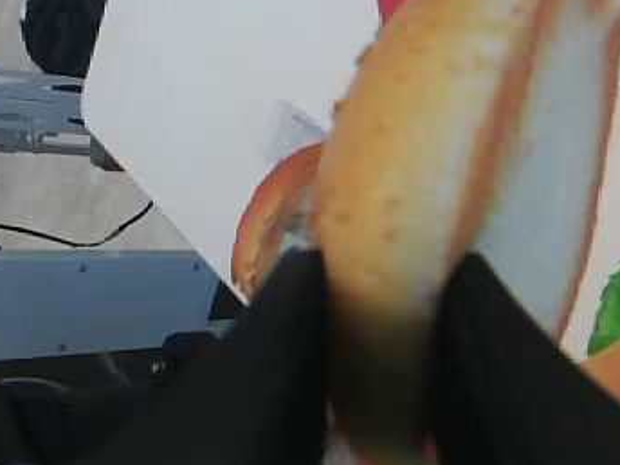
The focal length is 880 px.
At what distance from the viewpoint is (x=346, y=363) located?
0.11m

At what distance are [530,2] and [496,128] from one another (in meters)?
0.02

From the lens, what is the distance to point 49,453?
512 mm

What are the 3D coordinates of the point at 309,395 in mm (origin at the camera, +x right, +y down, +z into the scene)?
(0, 18, 99)

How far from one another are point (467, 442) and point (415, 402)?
0.02 meters

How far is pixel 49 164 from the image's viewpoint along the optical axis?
9.623 ft

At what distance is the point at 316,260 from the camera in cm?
11.5

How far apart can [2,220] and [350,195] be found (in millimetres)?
3284

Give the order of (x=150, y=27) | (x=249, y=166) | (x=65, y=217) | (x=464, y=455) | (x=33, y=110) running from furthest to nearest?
(x=65, y=217), (x=33, y=110), (x=150, y=27), (x=249, y=166), (x=464, y=455)

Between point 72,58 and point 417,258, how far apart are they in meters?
1.40

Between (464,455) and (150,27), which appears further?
(150,27)

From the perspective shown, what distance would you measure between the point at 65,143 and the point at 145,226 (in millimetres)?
773

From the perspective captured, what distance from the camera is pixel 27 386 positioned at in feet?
1.84

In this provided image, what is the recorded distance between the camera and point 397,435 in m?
0.12

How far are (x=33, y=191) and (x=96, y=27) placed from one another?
1720 mm

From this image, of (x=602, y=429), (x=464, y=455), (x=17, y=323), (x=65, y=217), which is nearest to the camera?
(x=602, y=429)

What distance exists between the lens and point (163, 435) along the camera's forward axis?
78mm

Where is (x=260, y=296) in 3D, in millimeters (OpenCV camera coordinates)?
(-6, 7, 105)

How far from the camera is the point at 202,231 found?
605mm

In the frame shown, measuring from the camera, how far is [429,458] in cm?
11.9

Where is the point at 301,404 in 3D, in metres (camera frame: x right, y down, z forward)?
(-0.001, 0.018, 0.094)

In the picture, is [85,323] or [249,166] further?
[85,323]
